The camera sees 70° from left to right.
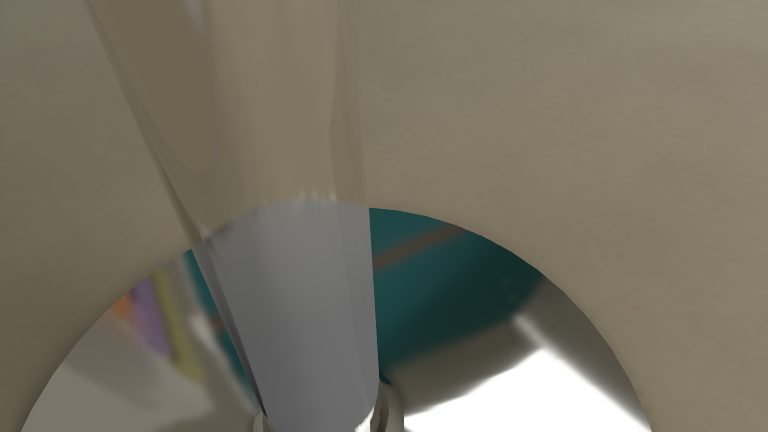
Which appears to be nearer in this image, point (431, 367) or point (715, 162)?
point (431, 367)

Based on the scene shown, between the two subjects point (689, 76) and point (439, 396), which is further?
point (689, 76)

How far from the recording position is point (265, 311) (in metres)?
0.201

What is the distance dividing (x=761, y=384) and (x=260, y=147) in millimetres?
443

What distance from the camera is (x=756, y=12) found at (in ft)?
2.649

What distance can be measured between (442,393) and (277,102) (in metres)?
0.291

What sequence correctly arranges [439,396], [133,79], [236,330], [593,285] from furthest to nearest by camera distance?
[593,285], [439,396], [236,330], [133,79]

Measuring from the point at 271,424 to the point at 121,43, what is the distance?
23.0 cm

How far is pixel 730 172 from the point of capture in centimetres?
57.5

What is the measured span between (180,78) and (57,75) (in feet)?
2.409

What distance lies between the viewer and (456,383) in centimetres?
38.4

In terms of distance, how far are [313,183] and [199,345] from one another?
11.71 inches

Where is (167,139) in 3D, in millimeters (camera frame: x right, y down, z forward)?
(-58, -21, 146)

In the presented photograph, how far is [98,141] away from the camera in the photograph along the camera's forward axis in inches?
24.92

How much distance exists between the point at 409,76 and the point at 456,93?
70 millimetres

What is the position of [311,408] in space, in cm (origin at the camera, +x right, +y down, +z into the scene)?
(-3.5, 9.3, 26.2)

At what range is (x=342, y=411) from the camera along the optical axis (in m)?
0.275

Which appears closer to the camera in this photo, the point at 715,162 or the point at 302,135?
the point at 302,135

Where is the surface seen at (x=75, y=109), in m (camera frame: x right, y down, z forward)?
(-0.383, -0.132, 0.677)

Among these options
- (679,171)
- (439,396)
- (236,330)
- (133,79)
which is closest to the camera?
(133,79)

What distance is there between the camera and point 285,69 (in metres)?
0.133

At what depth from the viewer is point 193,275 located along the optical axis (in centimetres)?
46.9

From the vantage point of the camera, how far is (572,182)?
569mm
